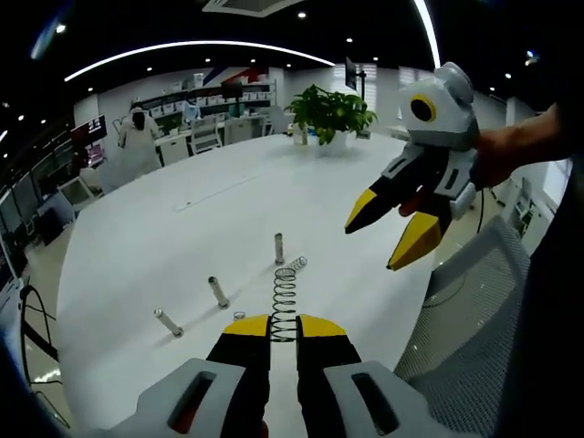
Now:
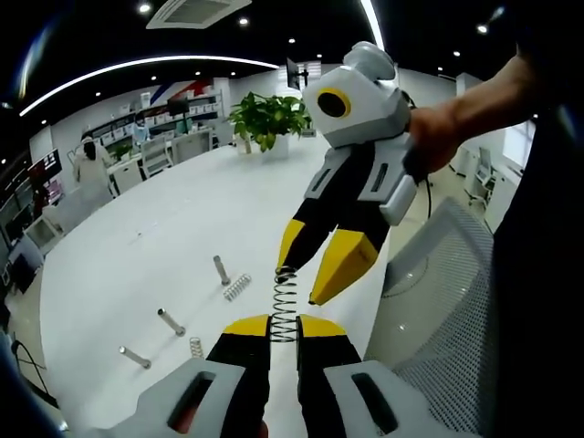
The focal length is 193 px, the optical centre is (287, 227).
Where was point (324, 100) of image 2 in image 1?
[415, 105]
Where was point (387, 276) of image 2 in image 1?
[430, 284]
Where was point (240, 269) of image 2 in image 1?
[297, 251]
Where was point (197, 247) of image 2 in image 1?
[251, 224]
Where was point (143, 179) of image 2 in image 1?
[190, 155]
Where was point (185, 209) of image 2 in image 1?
[239, 187]
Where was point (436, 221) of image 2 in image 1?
[483, 237]
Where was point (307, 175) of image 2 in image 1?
[364, 171]
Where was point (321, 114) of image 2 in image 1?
[411, 115]
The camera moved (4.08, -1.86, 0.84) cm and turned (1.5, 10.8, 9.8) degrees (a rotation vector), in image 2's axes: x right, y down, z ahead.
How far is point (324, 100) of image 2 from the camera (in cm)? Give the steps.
Match in image 1: (415, 105)
Lens distortion: too large to triangulate
Depth ≈ 12.1 cm
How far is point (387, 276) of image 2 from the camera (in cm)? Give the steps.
Match in image 1: (430, 284)
Lens distortion: too large to triangulate
Depth ≈ 30.3 cm
